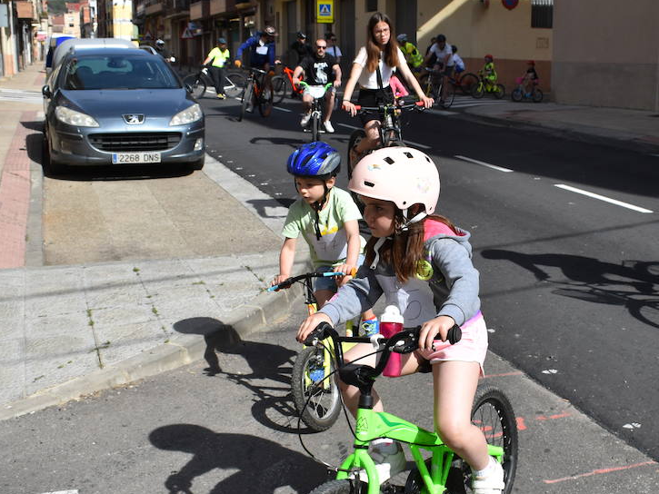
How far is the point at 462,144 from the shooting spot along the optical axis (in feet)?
53.5

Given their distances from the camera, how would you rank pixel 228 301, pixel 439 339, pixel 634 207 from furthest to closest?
pixel 634 207, pixel 228 301, pixel 439 339

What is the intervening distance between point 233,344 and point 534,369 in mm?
1901

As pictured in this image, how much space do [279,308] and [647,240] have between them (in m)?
3.62

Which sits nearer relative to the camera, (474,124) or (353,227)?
(353,227)

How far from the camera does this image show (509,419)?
3.94 metres

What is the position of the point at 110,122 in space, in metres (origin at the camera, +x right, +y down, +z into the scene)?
(-2.66, -1.52, 12.41)

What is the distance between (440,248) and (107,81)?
1116 cm

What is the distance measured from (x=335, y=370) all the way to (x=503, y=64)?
32.0 meters

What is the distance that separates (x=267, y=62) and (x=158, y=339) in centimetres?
1629

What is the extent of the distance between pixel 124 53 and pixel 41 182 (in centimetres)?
313

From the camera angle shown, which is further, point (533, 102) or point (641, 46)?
point (533, 102)

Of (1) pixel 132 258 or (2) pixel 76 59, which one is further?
(2) pixel 76 59

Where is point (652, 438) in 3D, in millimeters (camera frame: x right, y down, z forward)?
(1506, 894, 4555)

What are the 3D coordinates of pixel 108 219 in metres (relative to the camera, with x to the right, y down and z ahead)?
(-2.17, -0.27, 10.05)

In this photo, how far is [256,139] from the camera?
16962 mm

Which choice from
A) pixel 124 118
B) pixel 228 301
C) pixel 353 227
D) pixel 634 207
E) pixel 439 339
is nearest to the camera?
pixel 439 339

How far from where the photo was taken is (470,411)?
3423 mm

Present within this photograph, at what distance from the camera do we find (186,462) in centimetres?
453

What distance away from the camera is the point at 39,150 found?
1537 cm

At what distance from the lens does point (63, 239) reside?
911 centimetres

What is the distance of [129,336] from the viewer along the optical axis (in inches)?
244

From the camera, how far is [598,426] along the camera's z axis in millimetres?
4727
